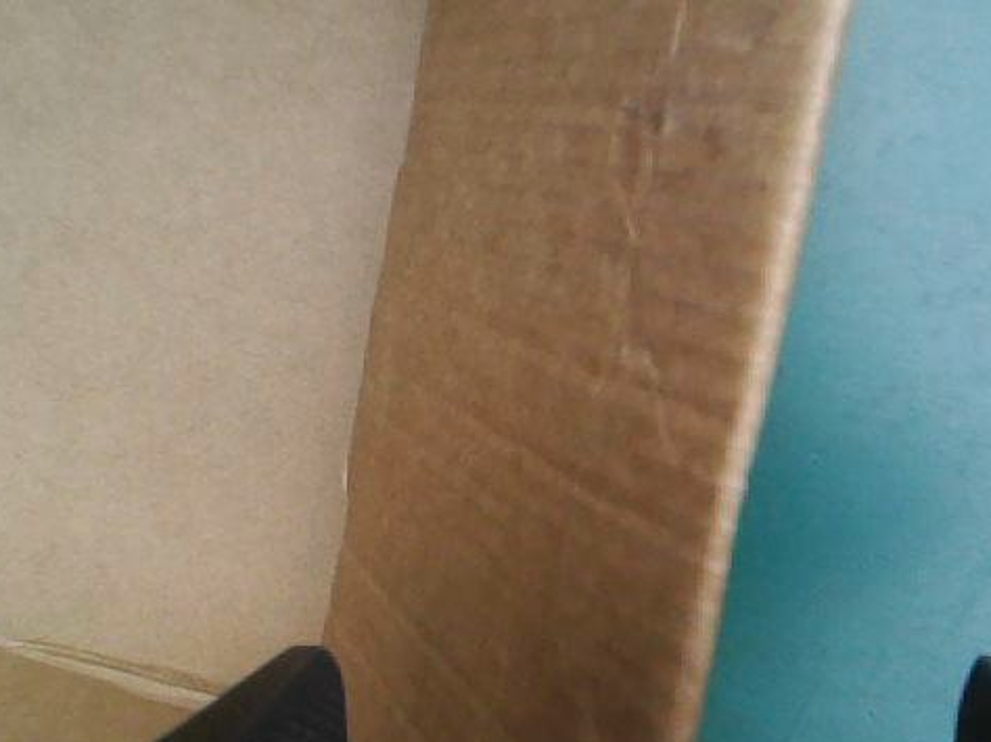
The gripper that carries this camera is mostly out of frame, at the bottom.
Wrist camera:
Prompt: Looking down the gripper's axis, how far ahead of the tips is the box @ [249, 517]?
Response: 0.10m.

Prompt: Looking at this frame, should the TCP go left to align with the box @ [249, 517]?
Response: Yes.

